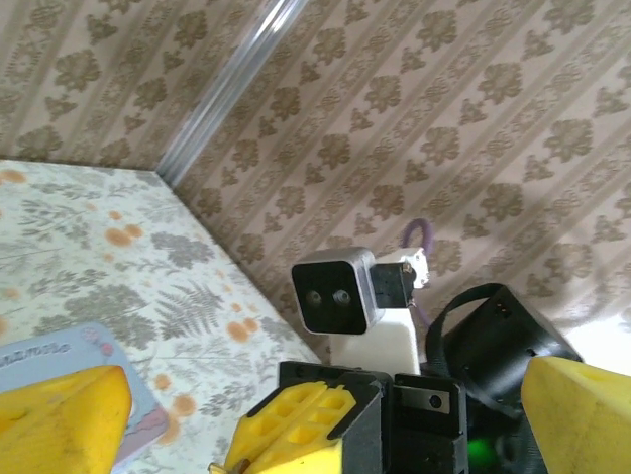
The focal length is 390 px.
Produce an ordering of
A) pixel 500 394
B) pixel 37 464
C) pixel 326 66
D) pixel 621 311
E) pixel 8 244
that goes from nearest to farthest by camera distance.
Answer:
pixel 37 464, pixel 500 394, pixel 8 244, pixel 621 311, pixel 326 66

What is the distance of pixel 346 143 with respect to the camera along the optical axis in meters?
0.745

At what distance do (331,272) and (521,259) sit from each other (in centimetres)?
56.7

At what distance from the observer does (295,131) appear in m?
0.780

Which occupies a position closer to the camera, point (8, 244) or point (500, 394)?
point (500, 394)

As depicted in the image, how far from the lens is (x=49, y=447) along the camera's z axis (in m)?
0.069

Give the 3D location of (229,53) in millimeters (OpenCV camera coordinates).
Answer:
(-167, -357, 761)

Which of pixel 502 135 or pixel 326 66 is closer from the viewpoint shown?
pixel 502 135

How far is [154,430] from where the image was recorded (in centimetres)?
34.4

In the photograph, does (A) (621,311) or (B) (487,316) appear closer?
(B) (487,316)

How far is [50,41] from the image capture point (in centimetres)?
51.4

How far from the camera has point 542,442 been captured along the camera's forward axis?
0.087 metres

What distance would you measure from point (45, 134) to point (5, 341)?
361mm

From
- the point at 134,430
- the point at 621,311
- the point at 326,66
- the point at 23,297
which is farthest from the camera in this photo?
the point at 326,66

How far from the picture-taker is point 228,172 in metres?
0.844

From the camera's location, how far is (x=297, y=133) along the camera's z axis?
779mm

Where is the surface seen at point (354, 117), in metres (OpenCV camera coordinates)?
(0.074, -0.223, 0.735)

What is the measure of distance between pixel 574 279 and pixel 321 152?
1.606 ft

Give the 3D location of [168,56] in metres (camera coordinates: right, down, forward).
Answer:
(-0.251, -0.308, 0.667)

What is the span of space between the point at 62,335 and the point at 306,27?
0.667 m

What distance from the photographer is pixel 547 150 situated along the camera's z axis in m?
0.626

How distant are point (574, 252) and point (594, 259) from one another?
0.029m

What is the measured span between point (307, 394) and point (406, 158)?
592 millimetres
